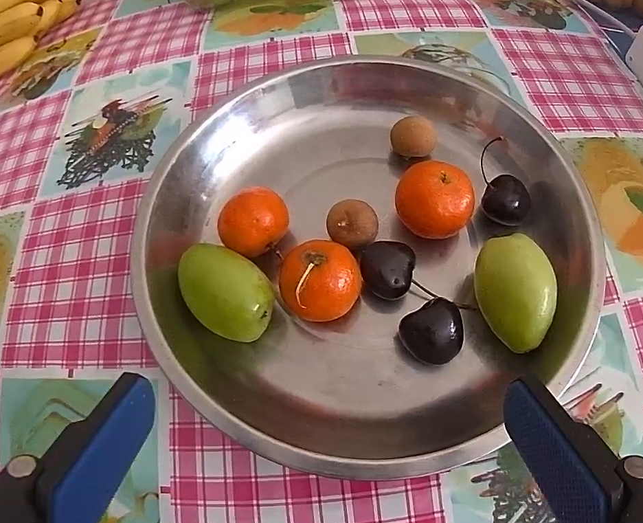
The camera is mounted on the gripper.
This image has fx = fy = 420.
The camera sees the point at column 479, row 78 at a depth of 0.278 meters.
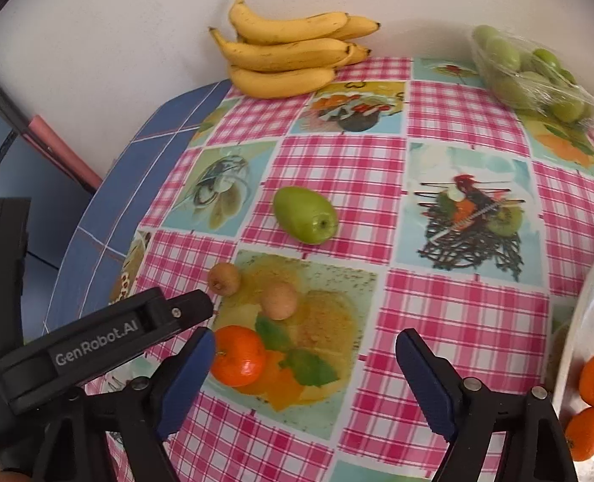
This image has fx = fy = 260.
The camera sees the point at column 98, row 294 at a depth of 0.273 meters.
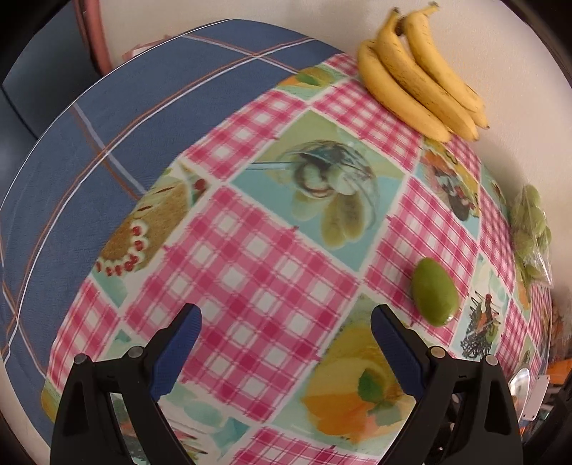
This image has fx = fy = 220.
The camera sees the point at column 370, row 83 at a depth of 0.203 meters.
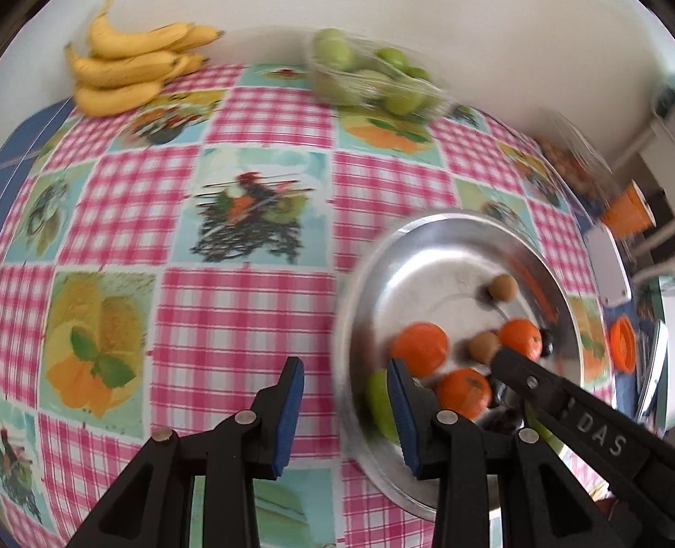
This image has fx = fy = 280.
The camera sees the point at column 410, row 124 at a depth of 0.300 meters.
